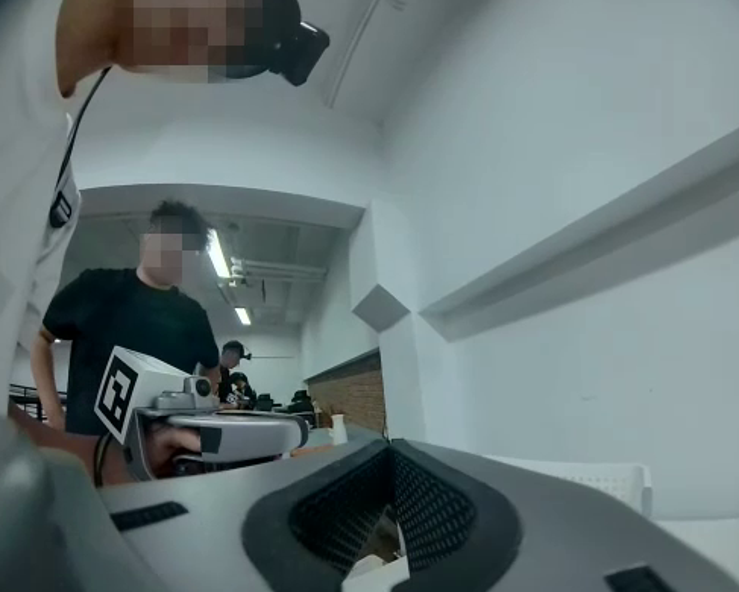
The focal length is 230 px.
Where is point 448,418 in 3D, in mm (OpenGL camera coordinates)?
(344, -536, -882)

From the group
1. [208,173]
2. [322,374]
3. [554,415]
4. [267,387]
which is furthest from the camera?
[267,387]

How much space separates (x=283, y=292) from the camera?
457.7 centimetres

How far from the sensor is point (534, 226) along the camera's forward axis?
0.533 metres

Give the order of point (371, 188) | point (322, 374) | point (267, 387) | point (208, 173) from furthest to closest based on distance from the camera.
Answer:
point (267, 387), point (322, 374), point (371, 188), point (208, 173)

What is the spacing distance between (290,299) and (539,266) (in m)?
4.697

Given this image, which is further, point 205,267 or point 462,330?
point 205,267

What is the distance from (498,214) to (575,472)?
71.7cm

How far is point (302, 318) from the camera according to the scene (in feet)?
17.894

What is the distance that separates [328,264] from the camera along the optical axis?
315.8 cm

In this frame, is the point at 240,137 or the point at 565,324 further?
the point at 240,137

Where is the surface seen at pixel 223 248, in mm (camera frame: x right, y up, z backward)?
(-1817, 628, -2673)

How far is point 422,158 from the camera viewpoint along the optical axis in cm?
111.8

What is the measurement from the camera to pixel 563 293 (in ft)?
1.844

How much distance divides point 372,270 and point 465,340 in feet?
1.787

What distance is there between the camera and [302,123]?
56.73 inches

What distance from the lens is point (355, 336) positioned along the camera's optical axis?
197.1 centimetres

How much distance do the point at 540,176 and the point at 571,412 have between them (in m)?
0.698

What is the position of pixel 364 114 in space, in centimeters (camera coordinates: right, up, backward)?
(-6.6, 148.9, -167.0)

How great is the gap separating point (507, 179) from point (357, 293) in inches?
36.07

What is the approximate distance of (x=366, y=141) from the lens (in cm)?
158.5

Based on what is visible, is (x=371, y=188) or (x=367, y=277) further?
(x=371, y=188)

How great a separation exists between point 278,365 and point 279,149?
5192 mm
